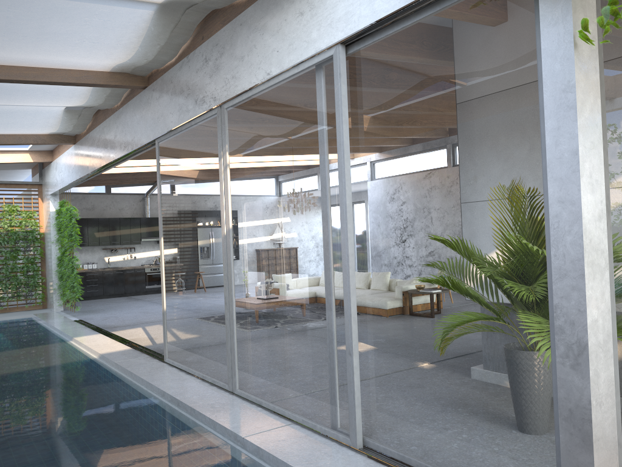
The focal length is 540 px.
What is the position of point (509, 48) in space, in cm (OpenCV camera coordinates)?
(99, -92, 267)

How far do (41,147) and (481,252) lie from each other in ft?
37.3

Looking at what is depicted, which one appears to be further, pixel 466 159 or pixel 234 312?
pixel 234 312

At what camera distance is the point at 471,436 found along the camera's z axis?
293cm

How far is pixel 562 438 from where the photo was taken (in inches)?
94.8

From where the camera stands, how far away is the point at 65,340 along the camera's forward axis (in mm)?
8881

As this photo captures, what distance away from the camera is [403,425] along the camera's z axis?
3.36m

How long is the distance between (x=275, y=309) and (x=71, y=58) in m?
3.69

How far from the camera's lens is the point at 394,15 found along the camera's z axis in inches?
126

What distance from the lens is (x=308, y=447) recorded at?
3.70 meters

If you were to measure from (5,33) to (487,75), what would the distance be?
443 centimetres

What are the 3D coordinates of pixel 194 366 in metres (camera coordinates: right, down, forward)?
(-1.26, 1.45, 5.84)

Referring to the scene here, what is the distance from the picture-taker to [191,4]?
5.04m

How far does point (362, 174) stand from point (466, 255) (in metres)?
0.99

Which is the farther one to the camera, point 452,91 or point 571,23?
point 452,91

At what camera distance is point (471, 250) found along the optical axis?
2.90 m

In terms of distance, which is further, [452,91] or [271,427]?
[271,427]

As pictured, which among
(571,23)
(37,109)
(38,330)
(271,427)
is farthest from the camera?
(38,330)

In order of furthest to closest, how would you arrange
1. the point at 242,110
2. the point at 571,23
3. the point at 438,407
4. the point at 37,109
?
the point at 37,109 > the point at 242,110 > the point at 438,407 > the point at 571,23

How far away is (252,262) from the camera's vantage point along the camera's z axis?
4.71 metres

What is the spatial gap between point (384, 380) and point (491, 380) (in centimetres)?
85

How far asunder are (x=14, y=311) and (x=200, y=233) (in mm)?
9653

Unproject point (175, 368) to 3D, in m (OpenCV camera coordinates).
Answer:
(-1.57, 1.56, 6.22)
